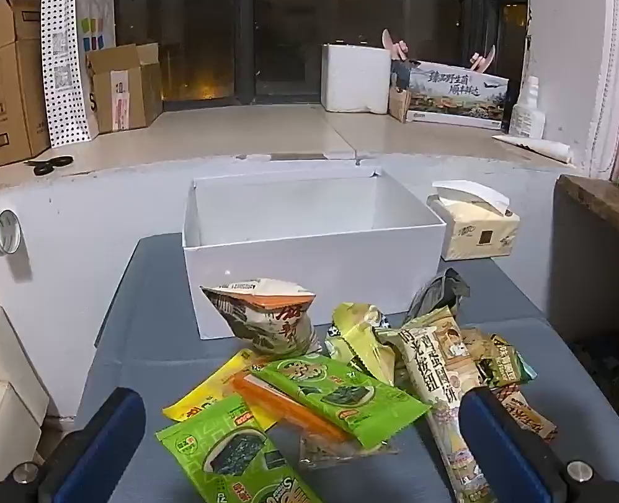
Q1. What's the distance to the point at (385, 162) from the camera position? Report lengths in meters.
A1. about 0.628 meters

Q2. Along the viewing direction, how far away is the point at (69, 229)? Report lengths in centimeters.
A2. about 58.5 centimeters

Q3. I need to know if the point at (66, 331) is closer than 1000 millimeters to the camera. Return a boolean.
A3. true

